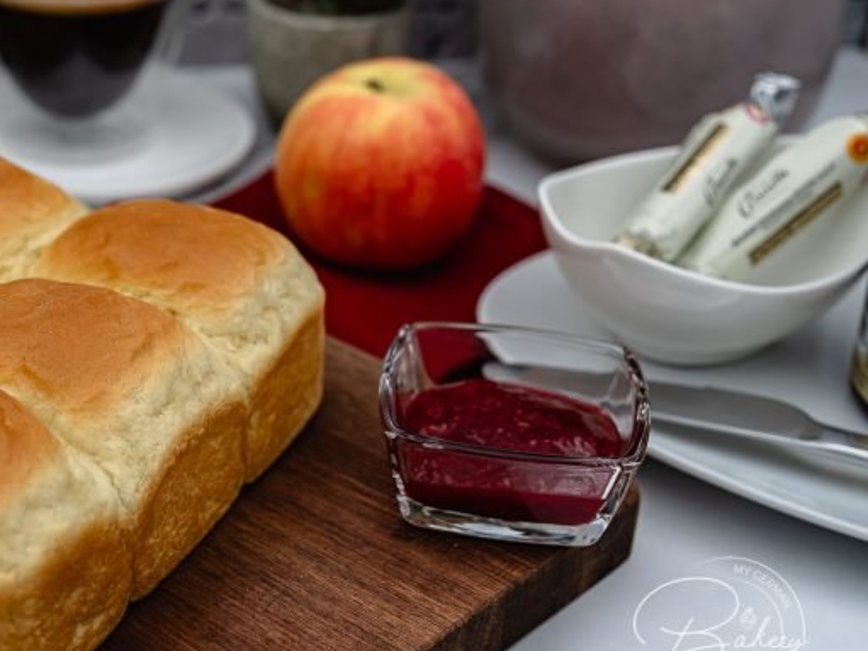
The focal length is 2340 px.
To grasp the glass bowl of jam at [512, 430], what opening width is needed? Answer in a sentence. The real-world width of the glass bowl of jam at [512, 430] is close to 2.3in.
need width of the red apple
Tell me briefly. For the red apple, the width is 2.9in.
Measure how far the glass bowl of jam at [512, 430] and the white saucer at [131, 169] are from each other. Answer in a sentence. The distance from the glass bowl of jam at [512, 430] to the white saucer at [131, 169] is 10.2in.
